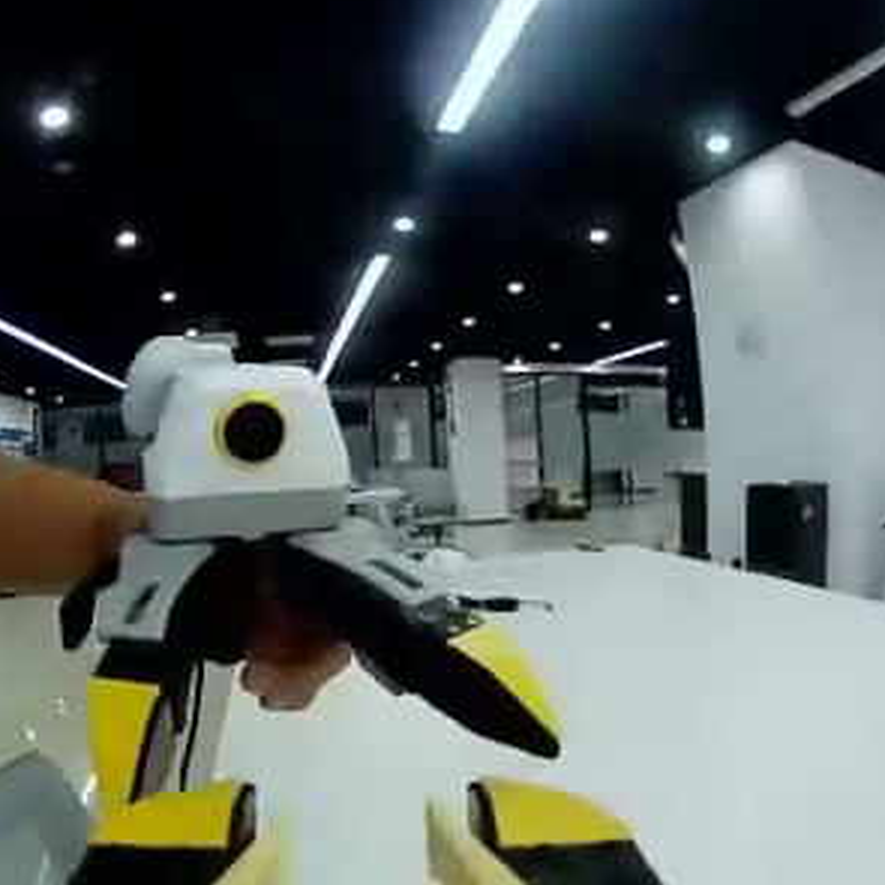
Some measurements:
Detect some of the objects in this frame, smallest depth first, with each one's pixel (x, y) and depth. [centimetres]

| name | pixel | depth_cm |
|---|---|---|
| black speaker box | [787, 523] | 235.0 |
| white pillar | [475, 400] | 559.9 |

